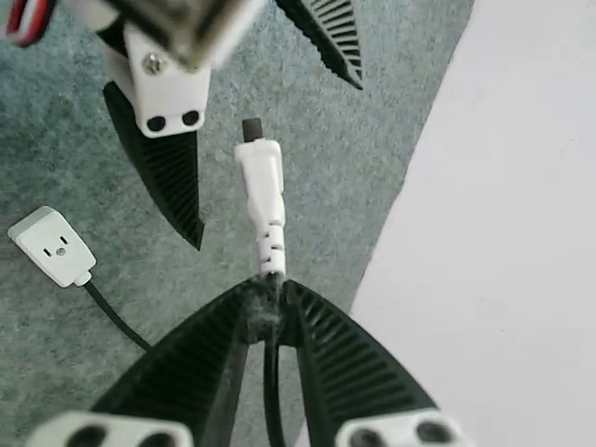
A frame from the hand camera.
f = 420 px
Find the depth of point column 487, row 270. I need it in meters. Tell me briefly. From where the picture was taken, point column 487, row 270 is about 0.471 m away.
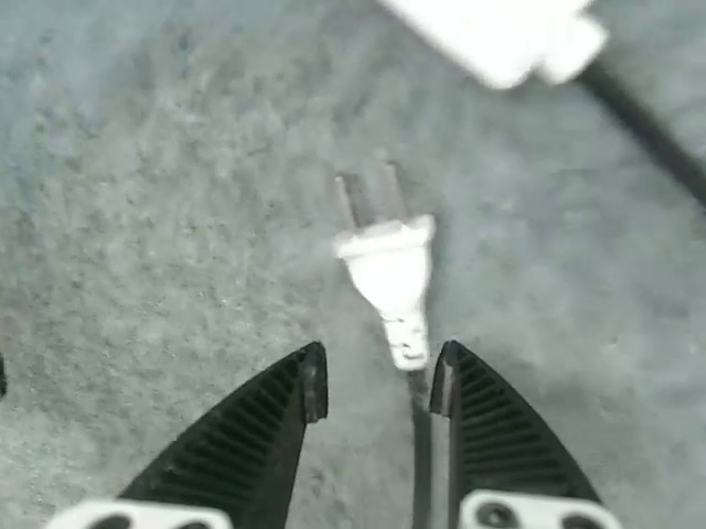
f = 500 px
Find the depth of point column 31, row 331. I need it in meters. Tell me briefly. From where the picture was taken, point column 31, row 331 is about 0.167 m away.
